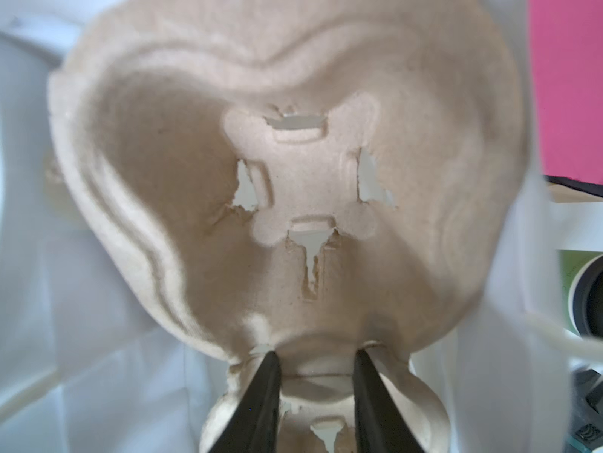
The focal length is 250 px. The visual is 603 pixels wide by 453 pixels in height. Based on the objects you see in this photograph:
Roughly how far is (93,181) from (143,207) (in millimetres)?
11

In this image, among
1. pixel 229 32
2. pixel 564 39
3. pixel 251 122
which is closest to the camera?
pixel 229 32

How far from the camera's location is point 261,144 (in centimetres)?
8.0

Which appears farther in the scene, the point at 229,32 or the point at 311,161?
the point at 311,161

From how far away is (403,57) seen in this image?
54 millimetres

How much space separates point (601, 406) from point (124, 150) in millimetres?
518

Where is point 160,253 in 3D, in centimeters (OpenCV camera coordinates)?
(-4.1, 0.7, 7.6)

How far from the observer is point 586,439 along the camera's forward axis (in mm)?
296

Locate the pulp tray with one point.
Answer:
[189,188]

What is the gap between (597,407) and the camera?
0.291m

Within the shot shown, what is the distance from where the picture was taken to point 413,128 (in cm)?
6.6

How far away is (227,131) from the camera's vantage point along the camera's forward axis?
76 mm

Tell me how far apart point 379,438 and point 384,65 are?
0.281 feet

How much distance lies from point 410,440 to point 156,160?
0.092 metres

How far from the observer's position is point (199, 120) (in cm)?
7.0

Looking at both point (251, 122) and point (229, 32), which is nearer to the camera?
point (229, 32)

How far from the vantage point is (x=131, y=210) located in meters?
0.069

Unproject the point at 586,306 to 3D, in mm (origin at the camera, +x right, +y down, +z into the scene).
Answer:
(237, 62, 197)
